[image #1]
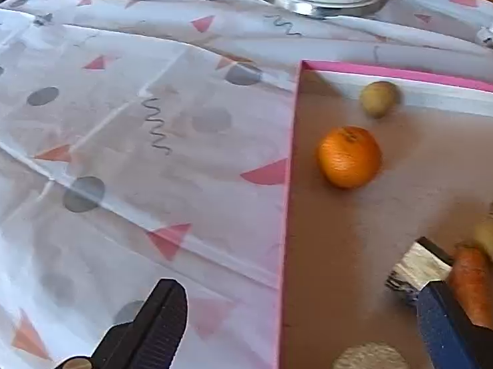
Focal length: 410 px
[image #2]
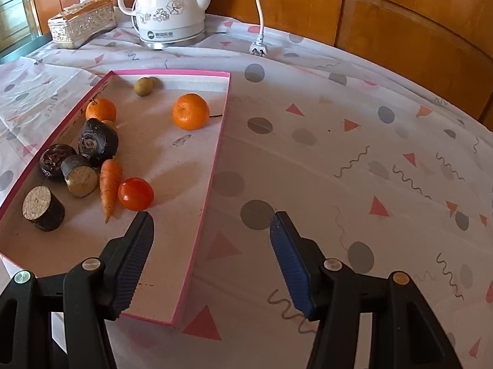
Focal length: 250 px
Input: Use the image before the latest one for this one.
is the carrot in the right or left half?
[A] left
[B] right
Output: B
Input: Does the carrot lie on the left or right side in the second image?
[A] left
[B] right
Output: A
